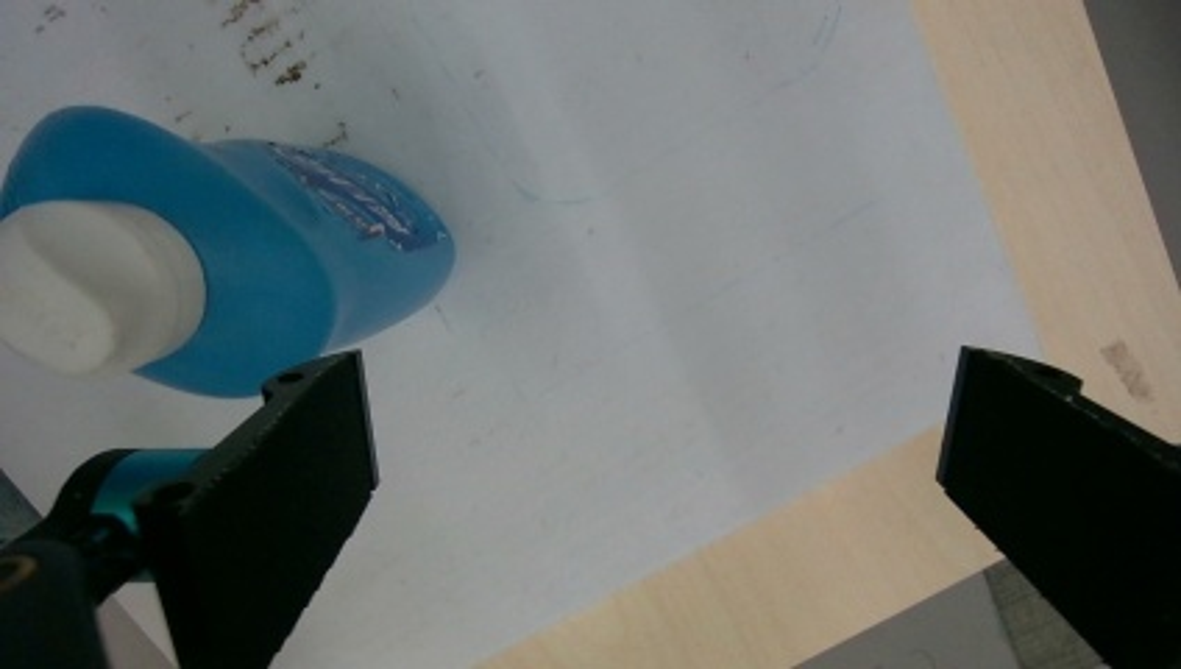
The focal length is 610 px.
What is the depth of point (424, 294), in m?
0.244
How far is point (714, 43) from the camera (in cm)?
28.3
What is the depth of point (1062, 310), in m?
0.335
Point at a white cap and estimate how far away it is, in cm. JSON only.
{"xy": [101, 266], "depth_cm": 10.1}
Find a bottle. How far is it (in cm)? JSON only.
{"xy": [207, 260], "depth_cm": 12.4}
